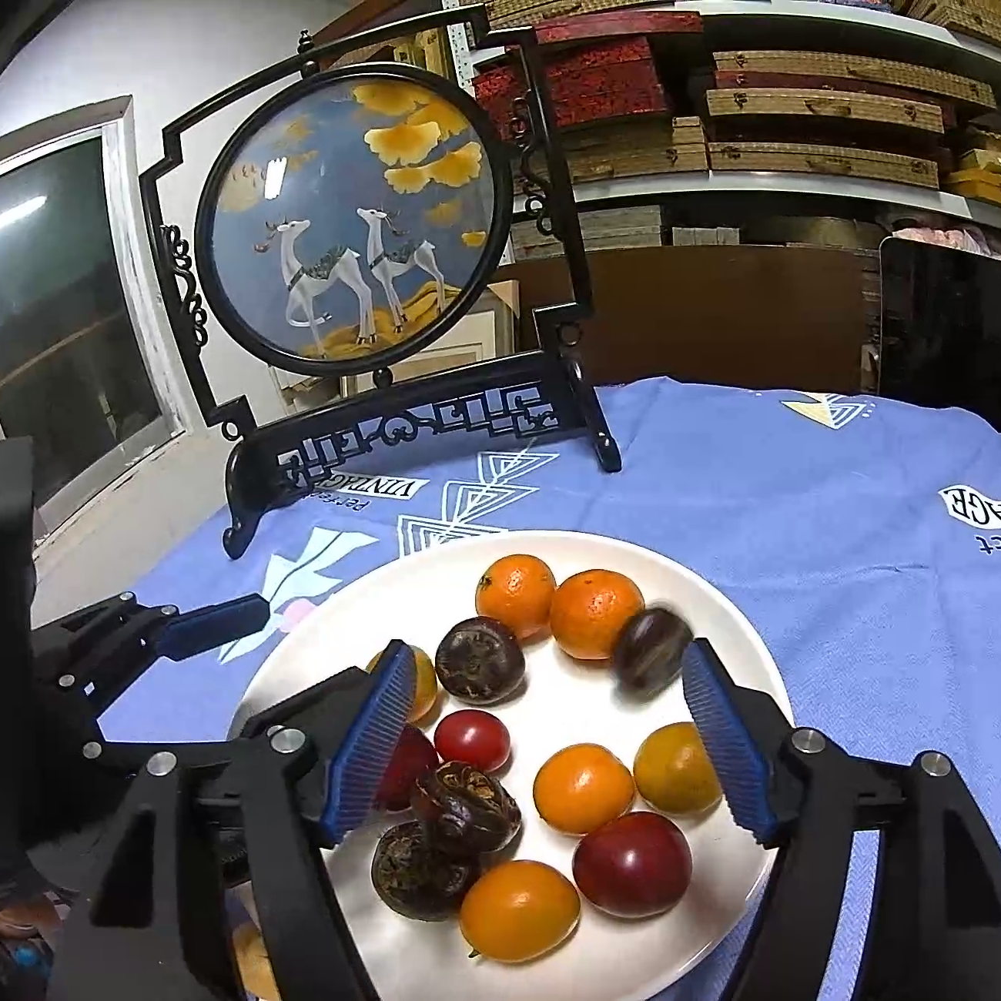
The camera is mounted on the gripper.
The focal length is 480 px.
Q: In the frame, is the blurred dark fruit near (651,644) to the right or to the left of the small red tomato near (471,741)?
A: right
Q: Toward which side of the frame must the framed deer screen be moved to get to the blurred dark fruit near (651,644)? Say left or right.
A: right
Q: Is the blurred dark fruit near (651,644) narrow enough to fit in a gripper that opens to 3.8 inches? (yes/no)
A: yes
